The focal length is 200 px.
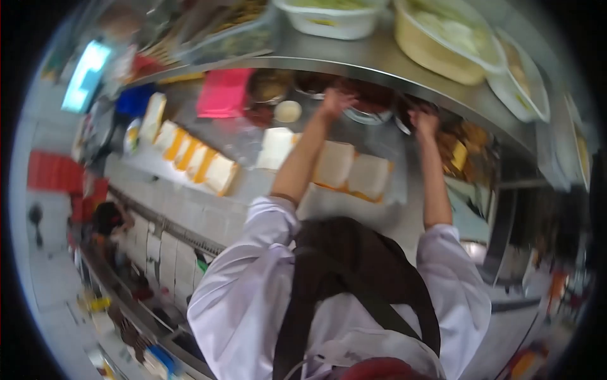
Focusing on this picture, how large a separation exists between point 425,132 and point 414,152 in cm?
26.0

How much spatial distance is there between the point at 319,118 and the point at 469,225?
72.6 cm

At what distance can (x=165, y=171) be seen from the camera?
30.03 inches

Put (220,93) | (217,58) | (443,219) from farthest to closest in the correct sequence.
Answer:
(220,93), (443,219), (217,58)

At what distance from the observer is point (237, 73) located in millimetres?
660

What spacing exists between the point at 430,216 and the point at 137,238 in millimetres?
3089

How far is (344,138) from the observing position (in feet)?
2.52

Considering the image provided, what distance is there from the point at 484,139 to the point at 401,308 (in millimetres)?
871

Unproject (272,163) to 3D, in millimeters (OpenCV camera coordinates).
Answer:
(-130, -125, 697)

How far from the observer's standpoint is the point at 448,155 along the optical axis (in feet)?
1.96

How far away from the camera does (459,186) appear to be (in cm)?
60.4

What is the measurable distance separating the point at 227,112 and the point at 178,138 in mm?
296

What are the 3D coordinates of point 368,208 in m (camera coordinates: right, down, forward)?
(0.415, 0.074, 1.298)

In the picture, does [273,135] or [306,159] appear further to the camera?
[273,135]

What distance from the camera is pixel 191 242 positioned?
1.71 metres

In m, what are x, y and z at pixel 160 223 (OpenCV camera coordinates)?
(-1.715, 0.307, 1.778)

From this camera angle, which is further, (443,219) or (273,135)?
(273,135)

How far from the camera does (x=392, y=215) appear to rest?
79.7 cm

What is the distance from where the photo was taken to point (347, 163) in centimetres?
61.7

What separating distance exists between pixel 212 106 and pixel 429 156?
81.2 cm

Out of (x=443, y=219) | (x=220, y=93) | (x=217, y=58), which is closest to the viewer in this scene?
(x=217, y=58)

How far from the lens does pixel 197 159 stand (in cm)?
70.4
